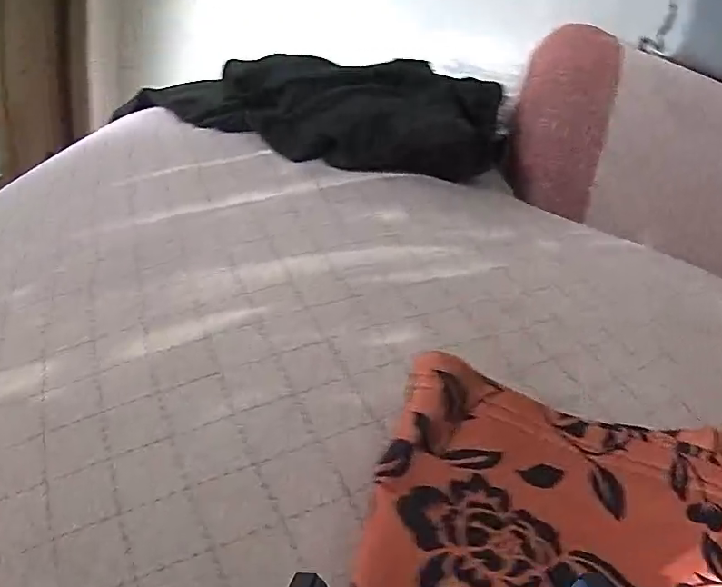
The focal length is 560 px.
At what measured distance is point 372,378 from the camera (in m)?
0.313

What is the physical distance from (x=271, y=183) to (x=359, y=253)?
14.8 centimetres

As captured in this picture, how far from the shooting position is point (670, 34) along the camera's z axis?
0.626 m

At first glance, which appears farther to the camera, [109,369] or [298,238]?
[298,238]

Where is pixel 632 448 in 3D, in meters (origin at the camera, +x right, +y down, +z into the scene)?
(0.139, 0.075, 0.254)

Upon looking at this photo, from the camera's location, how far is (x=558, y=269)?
1.526ft

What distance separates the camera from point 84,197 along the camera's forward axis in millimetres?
501

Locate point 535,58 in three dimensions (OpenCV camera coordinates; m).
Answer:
(0.205, -0.314, 0.654)

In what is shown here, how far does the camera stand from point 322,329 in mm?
348

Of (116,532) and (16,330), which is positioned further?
(16,330)

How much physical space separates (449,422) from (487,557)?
69mm

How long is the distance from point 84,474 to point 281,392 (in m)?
0.114

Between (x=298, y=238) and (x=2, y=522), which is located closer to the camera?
(x=2, y=522)

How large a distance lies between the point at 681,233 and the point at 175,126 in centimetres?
60.2

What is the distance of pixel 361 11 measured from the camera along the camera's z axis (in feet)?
2.858

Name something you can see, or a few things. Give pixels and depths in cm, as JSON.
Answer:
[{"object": "pale quilted bed cover", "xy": [84, 454], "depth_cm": 24.5}]

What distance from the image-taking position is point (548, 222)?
56.0 cm

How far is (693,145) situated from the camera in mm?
544
